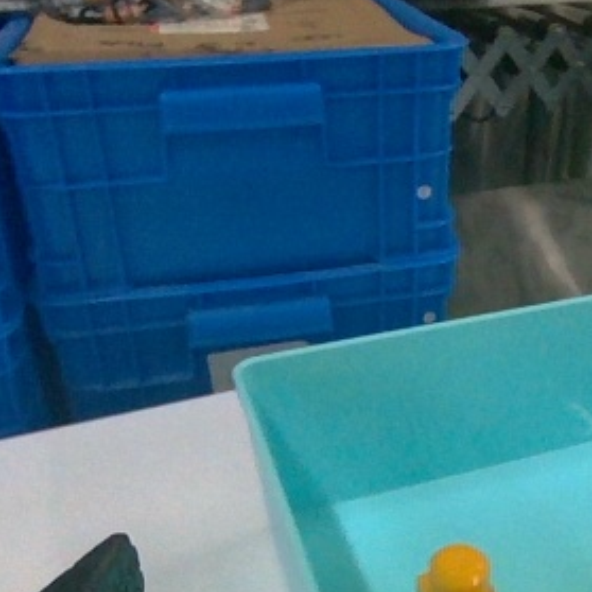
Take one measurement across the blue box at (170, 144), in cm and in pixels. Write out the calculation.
Real span ≈ 29.2 cm
Endpoints: (16, 163), (448, 112)
Apparent span = √((448 - 16)² + (163 - 112)²) = 435 px
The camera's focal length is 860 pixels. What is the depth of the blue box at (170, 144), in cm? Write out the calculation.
Distance = focal length · real span / apparent span = 860 · 29.2 / 435 = 57.7 cm
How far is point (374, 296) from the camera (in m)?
0.66
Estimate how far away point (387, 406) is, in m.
0.46
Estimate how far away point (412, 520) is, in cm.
46.7
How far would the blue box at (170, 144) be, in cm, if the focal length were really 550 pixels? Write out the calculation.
Distance = focal length · real span / apparent span = 550 · 29.2 / 435 = 36.9 cm
